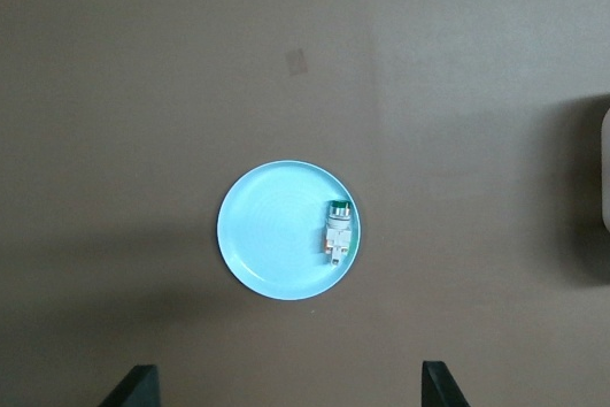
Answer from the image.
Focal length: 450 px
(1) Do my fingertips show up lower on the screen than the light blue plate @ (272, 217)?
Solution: Yes.
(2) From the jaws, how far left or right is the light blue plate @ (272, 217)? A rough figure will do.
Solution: 54 mm left.
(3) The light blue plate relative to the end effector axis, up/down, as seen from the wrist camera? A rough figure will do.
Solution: 8 mm up.
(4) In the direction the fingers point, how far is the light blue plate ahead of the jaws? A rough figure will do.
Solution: Approximately 425 mm.
